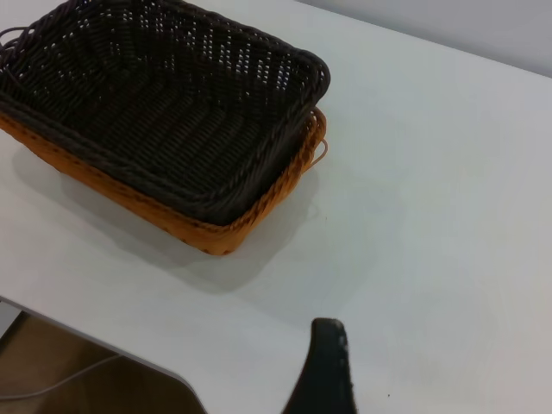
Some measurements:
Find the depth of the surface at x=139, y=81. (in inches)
26 in

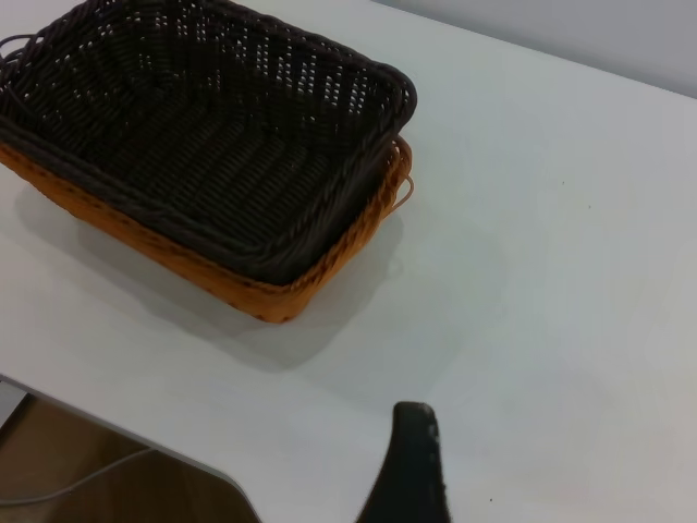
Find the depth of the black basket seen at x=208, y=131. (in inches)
25 in

